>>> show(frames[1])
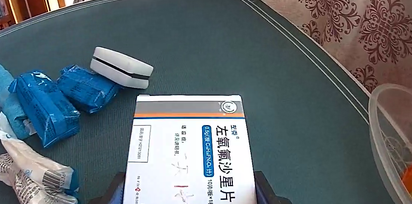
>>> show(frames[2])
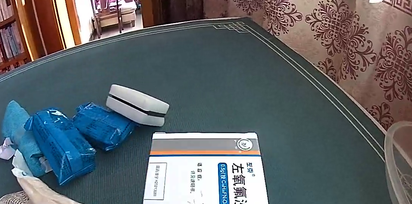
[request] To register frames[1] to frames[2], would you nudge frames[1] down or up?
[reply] Down.
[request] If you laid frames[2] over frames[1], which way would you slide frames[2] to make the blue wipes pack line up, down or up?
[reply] Up.
